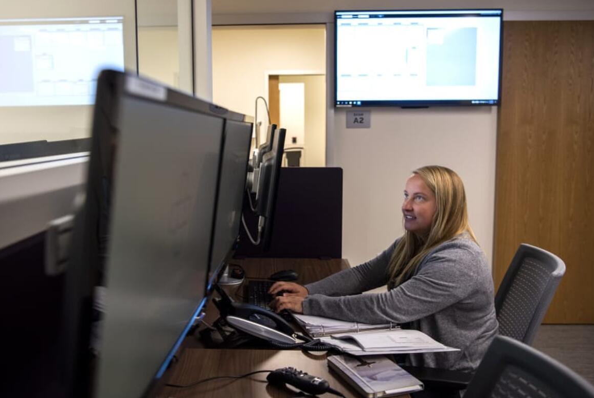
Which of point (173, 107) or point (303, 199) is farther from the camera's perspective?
point (303, 199)

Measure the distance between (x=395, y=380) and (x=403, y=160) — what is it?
2861 mm

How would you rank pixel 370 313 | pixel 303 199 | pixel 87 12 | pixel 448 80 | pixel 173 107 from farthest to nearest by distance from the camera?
pixel 448 80 → pixel 303 199 → pixel 87 12 → pixel 370 313 → pixel 173 107

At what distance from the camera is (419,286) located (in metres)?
1.70

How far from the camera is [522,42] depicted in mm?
3867

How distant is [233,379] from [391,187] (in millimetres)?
2897

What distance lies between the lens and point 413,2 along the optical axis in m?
3.84

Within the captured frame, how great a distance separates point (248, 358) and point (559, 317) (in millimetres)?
3392

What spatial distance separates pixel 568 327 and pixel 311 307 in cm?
301

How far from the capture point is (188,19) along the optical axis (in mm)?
2446

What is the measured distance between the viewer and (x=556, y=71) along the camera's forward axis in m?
3.90

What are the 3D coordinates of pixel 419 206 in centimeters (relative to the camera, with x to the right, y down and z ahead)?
(41, 3, 195)

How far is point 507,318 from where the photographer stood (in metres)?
1.93

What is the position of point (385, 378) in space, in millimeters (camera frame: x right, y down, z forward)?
(191, 385, 1240)

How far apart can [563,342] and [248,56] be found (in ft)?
13.3

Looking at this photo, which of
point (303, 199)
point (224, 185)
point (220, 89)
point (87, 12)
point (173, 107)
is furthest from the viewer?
point (220, 89)

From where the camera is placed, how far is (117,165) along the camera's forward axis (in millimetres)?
486

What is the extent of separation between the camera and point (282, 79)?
26.5 feet

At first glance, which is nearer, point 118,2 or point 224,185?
point 224,185

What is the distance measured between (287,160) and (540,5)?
3.63 m

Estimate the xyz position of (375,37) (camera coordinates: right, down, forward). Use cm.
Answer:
(52, -106, 382)

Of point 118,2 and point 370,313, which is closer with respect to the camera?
point 370,313

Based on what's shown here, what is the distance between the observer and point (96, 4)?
87.1 inches
